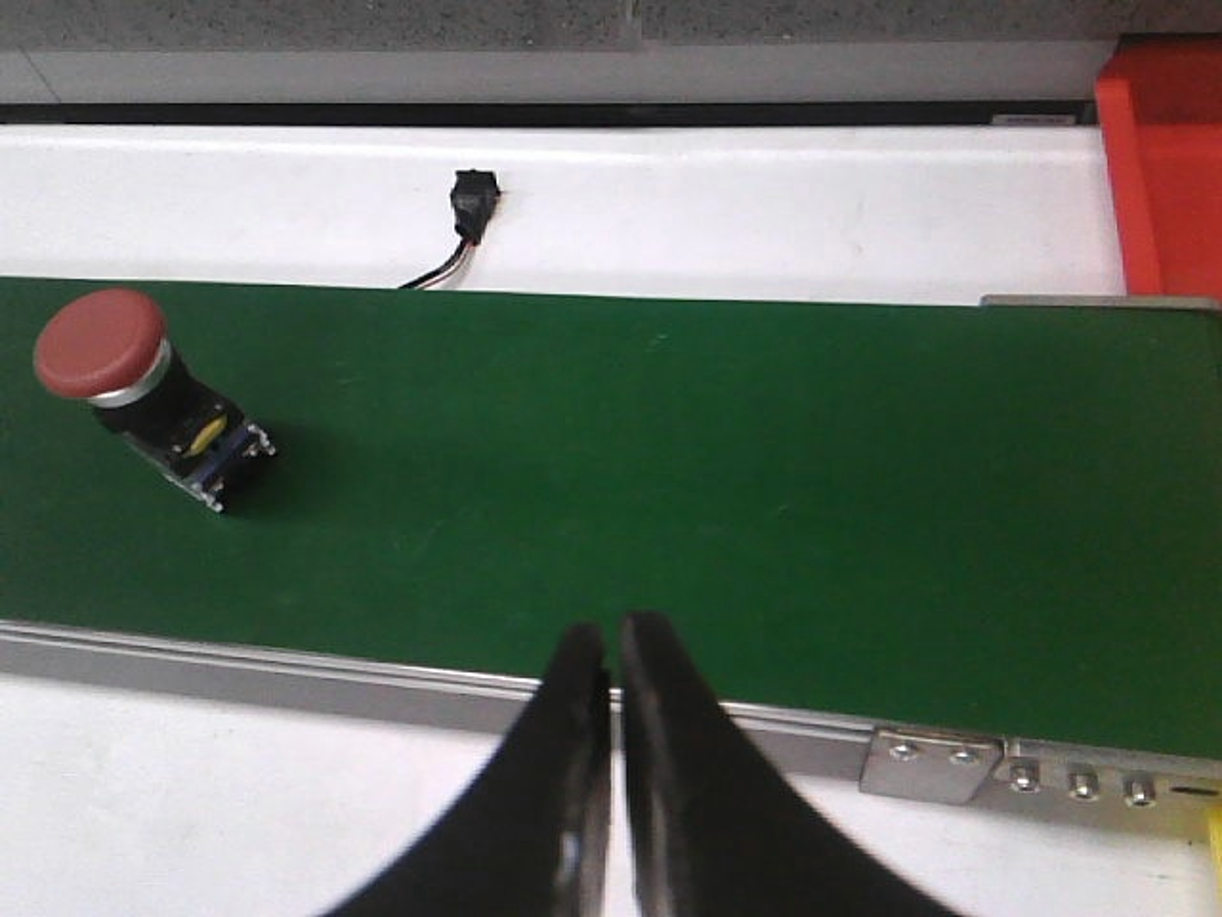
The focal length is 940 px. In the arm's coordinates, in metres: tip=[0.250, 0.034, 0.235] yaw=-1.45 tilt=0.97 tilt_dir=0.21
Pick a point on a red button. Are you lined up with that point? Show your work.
Red button: pixel (100, 344)
Where the gripper would land if lowered vertically: (712, 903)
Gap right in the image ≈ -0.158 m
Gap up in the image ≈ 0.136 m
Image right, in the arm's axes = (cos(yaw), sin(yaw)) = (cos(-1.45), sin(-1.45)) = (0.121, -0.993)
Image up, in the arm's axes = (-sin(yaw), cos(yaw)) = (0.993, 0.121)
Move = gap right × image right + gap up × image up = -0.158 × (0.121, -0.993) + 0.136 × (0.993, 0.121) = (0.116, 0.173) m
Goal = tip + move = (0.250, 0.034) + (0.116, 0.173) = (0.366, 0.207) m
Distance to move = √(0.116² + 0.173²) = 0.208 m
Lined up (within 0.02 m)? 0.208 ≥ 0.02, so no
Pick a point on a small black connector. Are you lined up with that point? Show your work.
Small black connector: pixel (472, 195)
Where the gripper would land if lowered vertically: (712, 903)
Gap right in the image ≈ -0.100 m
Gap up in the image ≈ 0.332 m
Image right, in the arm's axes = (cos(yaw), sin(yaw)) = (cos(-1.45), sin(-1.45)) = (0.121, -0.993)
Image up, in the arm's axes = (-sin(yaw), cos(yaw)) = (0.993, 0.121)
Move = gap right × image right + gap up × image up = -0.100 × (0.121, -0.993) + 0.332 × (0.993, 0.121) = (0.318, 0.139) m
Goal = tip + move = (0.250, 0.034) + (0.318, 0.139) = (0.568, 0.173) m
Distance to move = √(0.318² + 0.139²) = 0.347 m
Lined up (within 0.02 m)? 0.347 ≥ 0.02, so no
